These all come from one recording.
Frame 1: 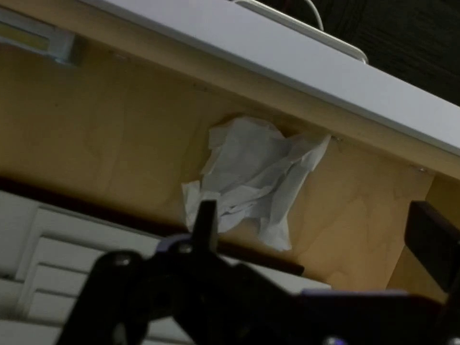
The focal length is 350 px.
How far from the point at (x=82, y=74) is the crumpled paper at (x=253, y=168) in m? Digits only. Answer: 0.125
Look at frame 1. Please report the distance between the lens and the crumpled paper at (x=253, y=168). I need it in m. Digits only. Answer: 0.246
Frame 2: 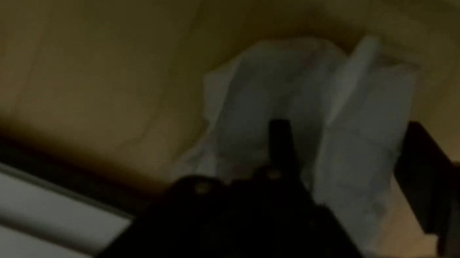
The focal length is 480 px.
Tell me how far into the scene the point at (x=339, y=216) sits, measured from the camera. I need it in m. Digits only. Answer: 0.164
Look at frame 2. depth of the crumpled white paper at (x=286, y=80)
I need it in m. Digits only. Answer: 0.160
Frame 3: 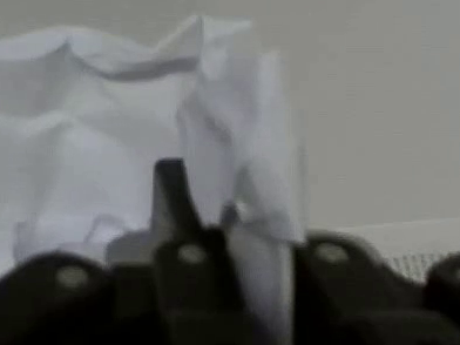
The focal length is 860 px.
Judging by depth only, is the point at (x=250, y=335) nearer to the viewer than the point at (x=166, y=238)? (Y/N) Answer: Y
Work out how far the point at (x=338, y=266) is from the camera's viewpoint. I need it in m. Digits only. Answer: 0.131
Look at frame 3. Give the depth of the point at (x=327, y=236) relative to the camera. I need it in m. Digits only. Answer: 0.140
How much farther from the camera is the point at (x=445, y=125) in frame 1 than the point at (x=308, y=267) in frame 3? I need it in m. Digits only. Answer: 0.036
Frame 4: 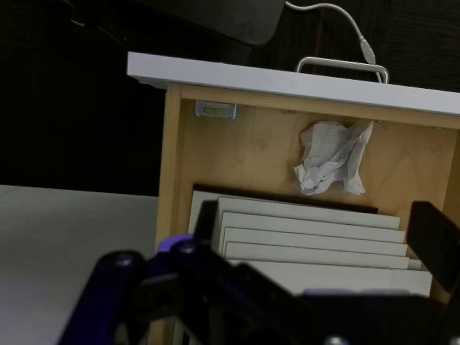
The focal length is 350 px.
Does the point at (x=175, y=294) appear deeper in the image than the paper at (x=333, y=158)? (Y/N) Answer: N
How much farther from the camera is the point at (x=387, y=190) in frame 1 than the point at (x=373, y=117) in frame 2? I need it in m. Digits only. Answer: 0.139
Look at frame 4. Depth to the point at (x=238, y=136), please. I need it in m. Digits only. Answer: 0.407
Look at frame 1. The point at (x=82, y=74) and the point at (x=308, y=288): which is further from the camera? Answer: point at (x=308, y=288)
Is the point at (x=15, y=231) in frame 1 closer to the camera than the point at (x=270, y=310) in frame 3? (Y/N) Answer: N
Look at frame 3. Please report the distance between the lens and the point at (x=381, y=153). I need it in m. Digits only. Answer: 0.363
